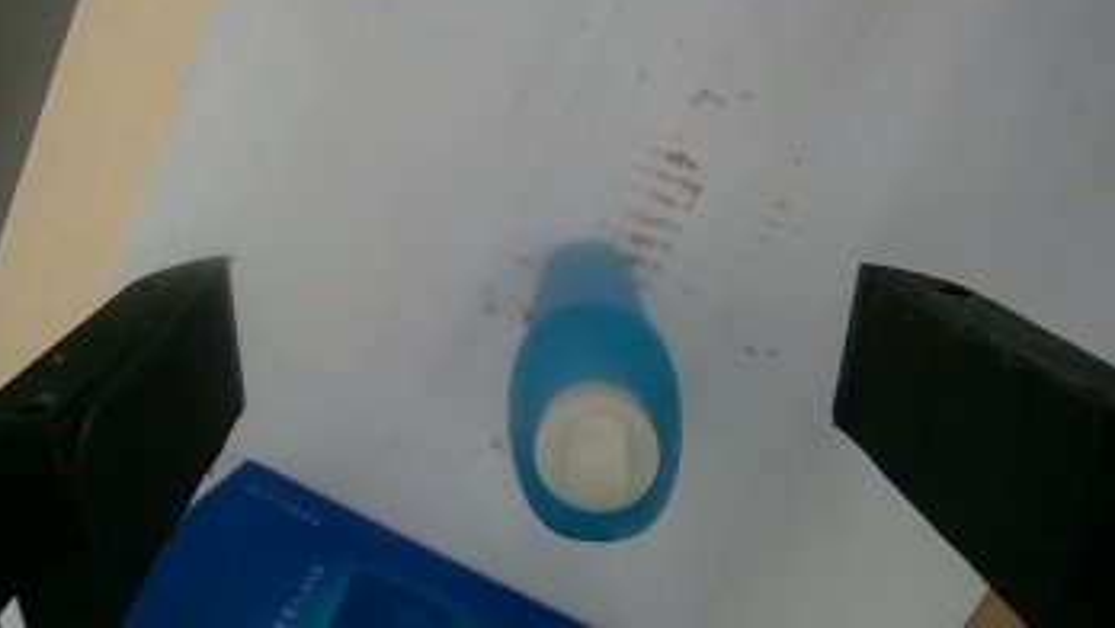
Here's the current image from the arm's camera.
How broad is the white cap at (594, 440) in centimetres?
3.3

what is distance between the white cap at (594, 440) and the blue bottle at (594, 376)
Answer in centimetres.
1.9

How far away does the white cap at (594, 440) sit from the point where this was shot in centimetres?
18.9

